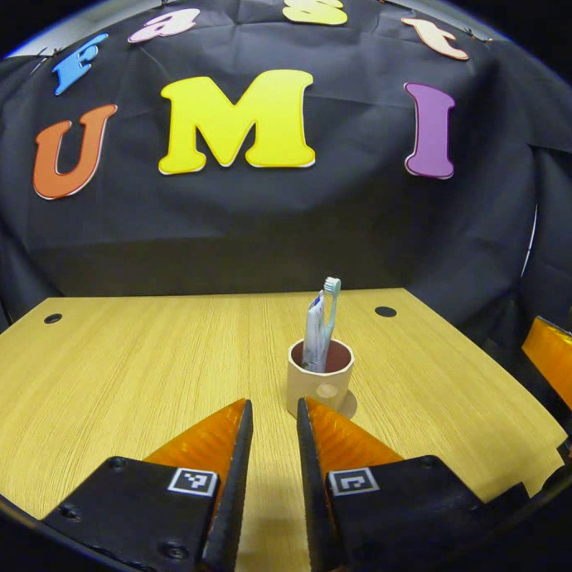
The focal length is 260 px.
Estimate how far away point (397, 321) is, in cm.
49.4
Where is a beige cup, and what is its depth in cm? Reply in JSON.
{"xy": [324, 386], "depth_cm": 25.2}
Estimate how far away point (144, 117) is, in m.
0.353
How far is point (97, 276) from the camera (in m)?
0.502
